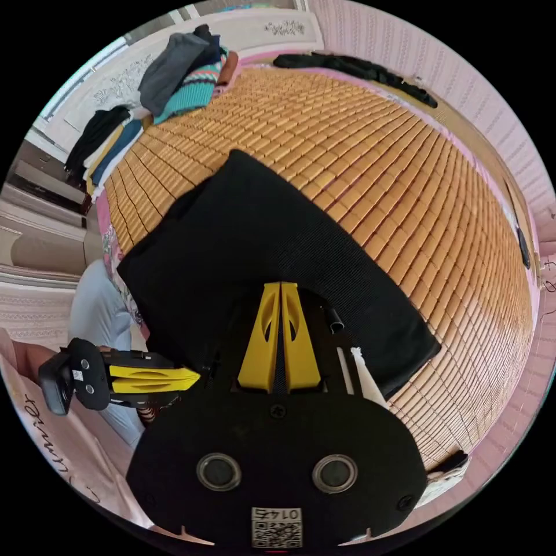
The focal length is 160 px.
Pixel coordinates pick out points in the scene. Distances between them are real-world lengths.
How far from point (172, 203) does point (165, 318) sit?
16.7 centimetres

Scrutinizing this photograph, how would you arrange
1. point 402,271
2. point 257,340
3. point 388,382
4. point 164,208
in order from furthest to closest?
point 164,208
point 402,271
point 388,382
point 257,340

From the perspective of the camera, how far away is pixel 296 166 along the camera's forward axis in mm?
191

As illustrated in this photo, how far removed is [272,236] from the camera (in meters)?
0.163

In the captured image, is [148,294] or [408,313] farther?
[148,294]

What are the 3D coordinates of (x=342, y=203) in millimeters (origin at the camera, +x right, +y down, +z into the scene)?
(79, -100, 180)

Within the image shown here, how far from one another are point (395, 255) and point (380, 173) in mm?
128

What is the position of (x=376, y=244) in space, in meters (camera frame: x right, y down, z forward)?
(0.117, -0.047, 0.171)

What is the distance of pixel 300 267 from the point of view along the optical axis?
0.157 m

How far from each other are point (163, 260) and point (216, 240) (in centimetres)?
8.2

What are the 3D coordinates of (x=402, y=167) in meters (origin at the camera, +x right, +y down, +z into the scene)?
(0.198, -0.187, 0.174)

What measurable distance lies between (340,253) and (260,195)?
4.33 inches

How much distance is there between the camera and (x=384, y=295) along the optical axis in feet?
0.476

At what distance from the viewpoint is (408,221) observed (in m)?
0.169

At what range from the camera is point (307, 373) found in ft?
0.198

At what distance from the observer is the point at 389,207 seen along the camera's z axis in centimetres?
17.3

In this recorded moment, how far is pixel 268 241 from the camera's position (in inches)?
6.42

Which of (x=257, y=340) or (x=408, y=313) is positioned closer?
(x=257, y=340)

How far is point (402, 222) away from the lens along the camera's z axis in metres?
0.170

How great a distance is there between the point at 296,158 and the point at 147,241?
251 mm

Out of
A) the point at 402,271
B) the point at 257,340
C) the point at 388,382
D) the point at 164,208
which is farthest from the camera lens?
the point at 164,208

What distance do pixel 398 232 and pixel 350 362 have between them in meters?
0.190

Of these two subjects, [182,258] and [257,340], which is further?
[182,258]
